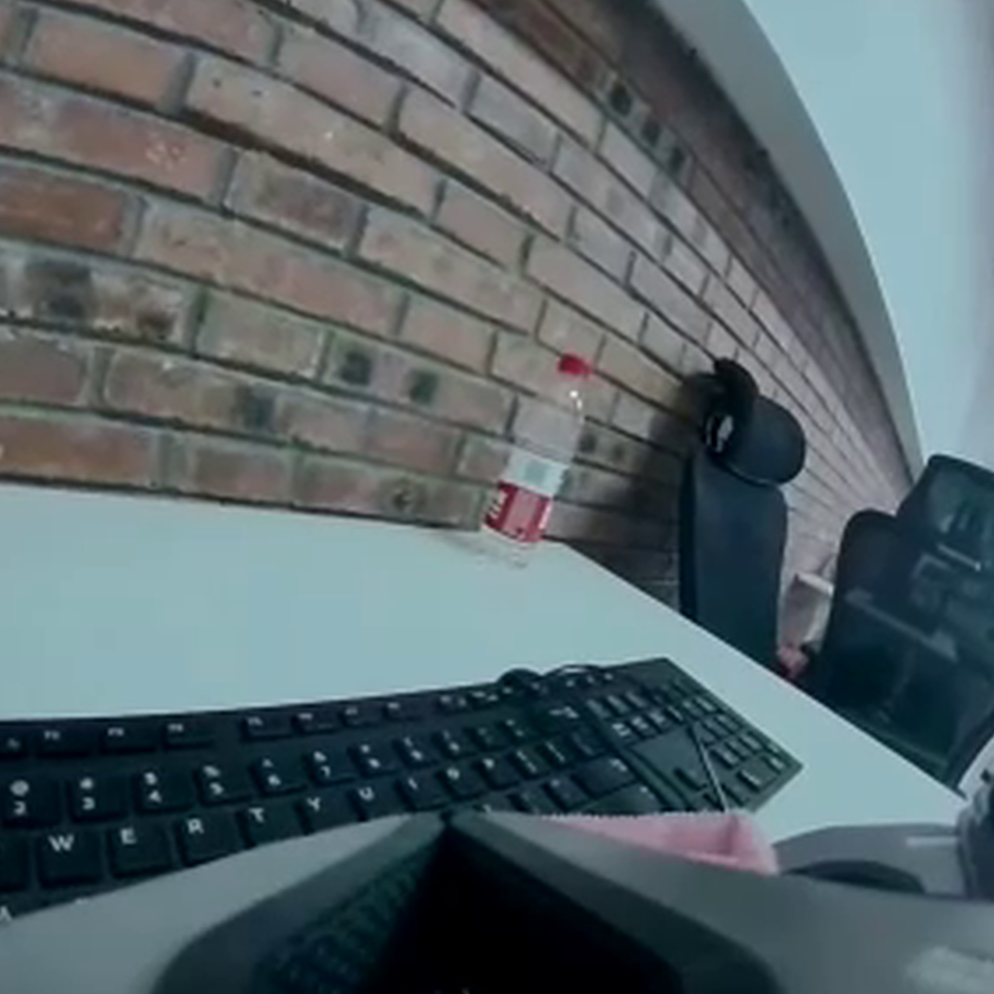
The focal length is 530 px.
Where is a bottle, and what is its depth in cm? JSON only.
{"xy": [512, 523], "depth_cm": 52.6}
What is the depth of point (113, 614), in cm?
25.7
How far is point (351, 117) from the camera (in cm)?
36.5
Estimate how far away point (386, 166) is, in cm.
40.2
